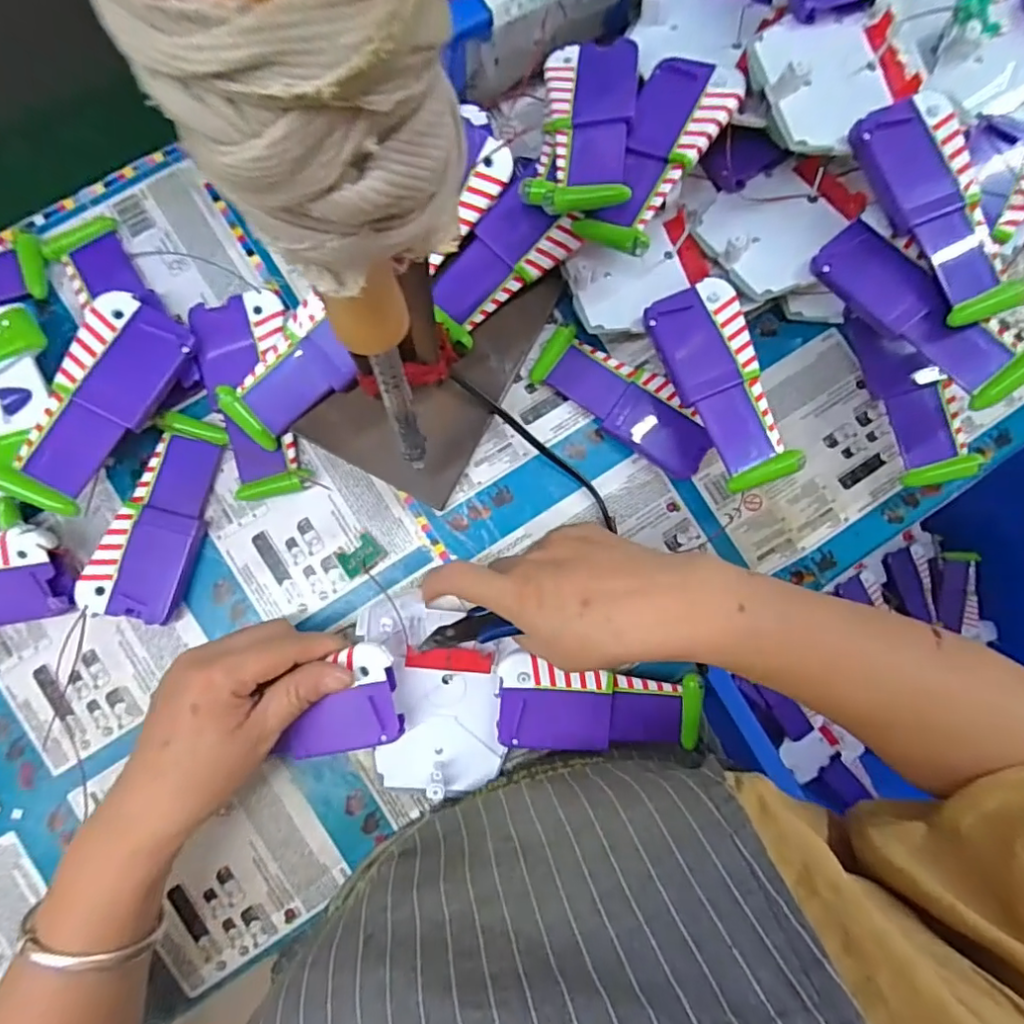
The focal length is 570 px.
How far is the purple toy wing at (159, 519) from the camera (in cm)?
33.1
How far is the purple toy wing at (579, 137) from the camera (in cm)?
31.7
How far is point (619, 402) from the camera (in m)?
0.343
